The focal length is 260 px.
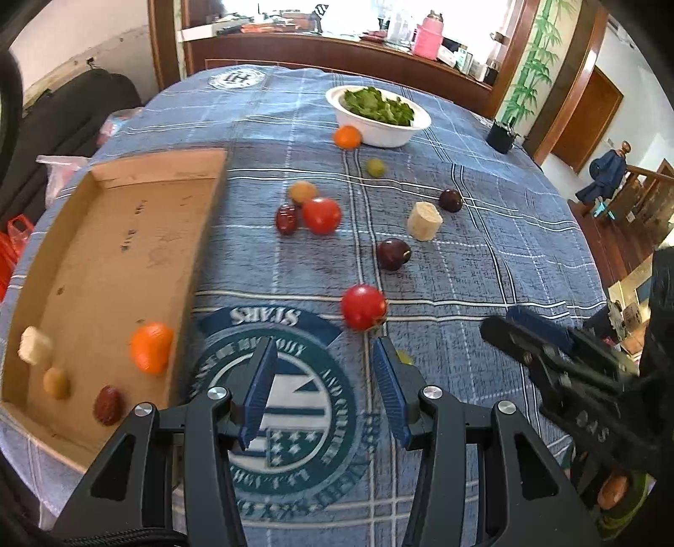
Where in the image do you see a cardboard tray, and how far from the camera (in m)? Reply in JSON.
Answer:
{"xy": [202, 236], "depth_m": 0.183}

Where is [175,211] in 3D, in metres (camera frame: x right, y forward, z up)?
(-0.150, 0.226, 0.065)

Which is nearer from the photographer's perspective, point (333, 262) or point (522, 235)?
point (333, 262)

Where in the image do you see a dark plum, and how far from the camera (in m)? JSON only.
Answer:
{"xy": [393, 253], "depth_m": 0.208}

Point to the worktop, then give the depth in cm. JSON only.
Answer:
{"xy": [485, 261], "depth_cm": 24.0}

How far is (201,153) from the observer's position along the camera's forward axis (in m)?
0.230

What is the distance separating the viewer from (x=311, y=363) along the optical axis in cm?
17.3

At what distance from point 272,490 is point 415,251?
0.230m

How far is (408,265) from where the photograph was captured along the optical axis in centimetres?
22.5

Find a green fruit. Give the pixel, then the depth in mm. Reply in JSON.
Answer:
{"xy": [375, 166], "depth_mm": 278}

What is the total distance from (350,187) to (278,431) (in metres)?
0.238

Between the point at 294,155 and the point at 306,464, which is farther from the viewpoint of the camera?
the point at 294,155

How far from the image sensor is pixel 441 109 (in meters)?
0.453

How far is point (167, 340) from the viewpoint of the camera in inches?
5.48

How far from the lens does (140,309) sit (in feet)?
0.559

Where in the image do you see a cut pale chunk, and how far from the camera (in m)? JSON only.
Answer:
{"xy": [424, 220], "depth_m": 0.226}

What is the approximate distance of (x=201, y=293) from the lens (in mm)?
188

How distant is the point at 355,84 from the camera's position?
0.454 metres

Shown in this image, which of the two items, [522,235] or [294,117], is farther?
[294,117]

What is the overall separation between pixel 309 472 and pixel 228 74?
0.693 metres

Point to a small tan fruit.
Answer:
(56, 382)

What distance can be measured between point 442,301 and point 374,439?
0.128 metres

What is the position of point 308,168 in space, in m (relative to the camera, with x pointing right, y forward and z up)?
(-0.018, 0.279, 0.123)
